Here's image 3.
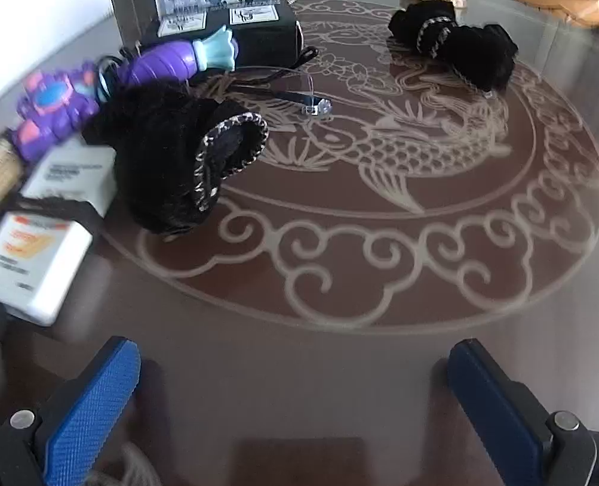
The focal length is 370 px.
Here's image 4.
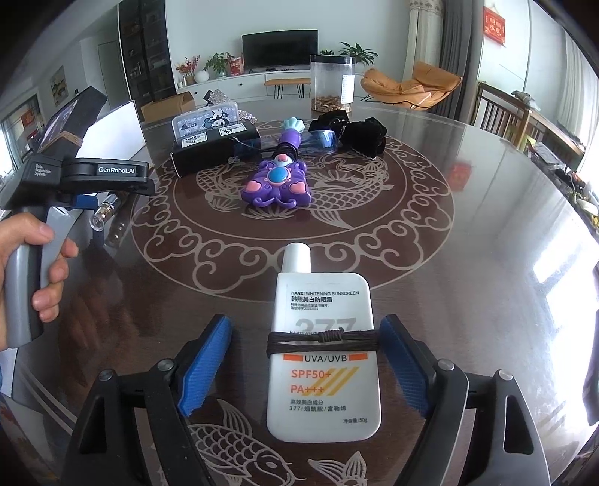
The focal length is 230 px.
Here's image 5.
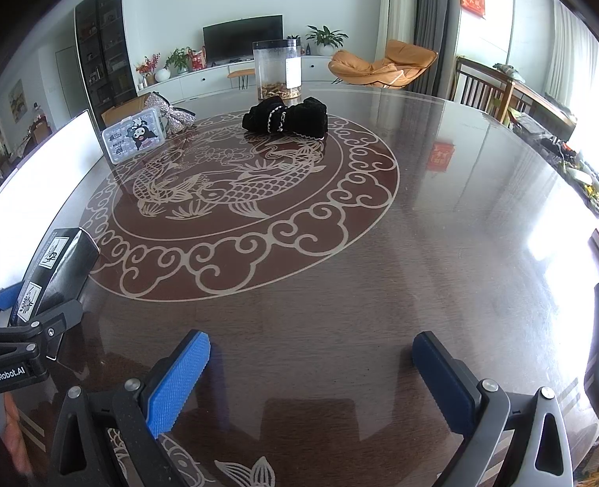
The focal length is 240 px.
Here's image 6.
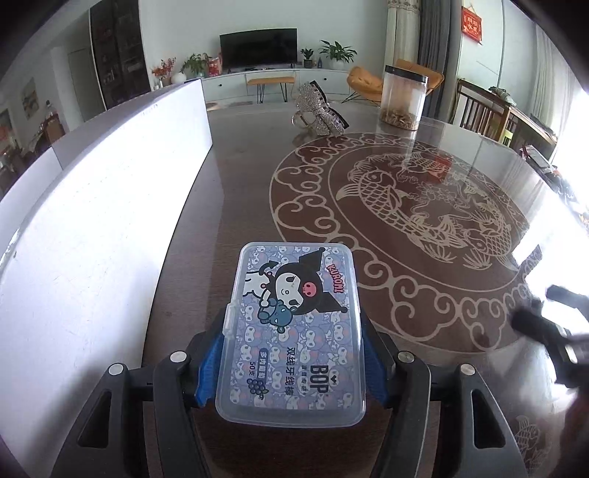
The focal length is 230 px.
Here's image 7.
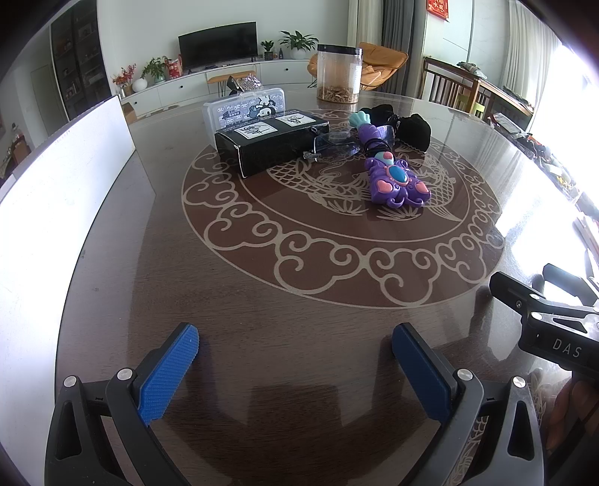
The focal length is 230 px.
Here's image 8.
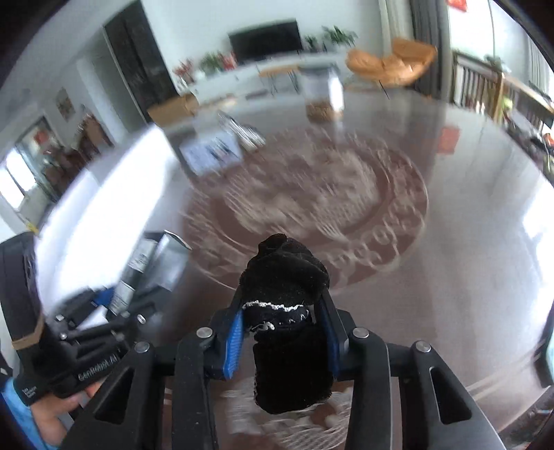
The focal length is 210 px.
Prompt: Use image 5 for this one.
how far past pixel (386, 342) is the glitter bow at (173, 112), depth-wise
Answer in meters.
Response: 0.186 m

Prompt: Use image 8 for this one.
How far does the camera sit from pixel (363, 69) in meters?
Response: 1.351 m

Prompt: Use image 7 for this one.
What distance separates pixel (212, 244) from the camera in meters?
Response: 0.147 m

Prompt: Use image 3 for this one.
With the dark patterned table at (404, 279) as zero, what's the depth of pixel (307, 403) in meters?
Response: -0.023 m

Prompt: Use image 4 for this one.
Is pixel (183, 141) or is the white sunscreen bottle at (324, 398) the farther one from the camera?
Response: pixel (183, 141)

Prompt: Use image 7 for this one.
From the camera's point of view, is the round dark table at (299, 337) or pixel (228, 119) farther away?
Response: pixel (228, 119)

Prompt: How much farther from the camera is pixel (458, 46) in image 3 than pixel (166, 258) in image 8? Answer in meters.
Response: 0.052 m

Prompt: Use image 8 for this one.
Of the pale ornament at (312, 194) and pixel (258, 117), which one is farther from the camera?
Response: pixel (258, 117)

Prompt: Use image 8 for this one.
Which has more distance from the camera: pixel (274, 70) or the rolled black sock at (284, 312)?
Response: pixel (274, 70)

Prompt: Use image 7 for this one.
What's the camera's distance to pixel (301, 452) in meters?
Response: 0.075 m

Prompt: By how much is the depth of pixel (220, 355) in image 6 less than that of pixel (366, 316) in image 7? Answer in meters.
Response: 0.031 m

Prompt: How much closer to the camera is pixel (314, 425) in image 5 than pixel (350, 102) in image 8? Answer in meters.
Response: 0.353 m

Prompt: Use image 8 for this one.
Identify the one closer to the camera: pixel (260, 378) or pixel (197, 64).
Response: pixel (260, 378)

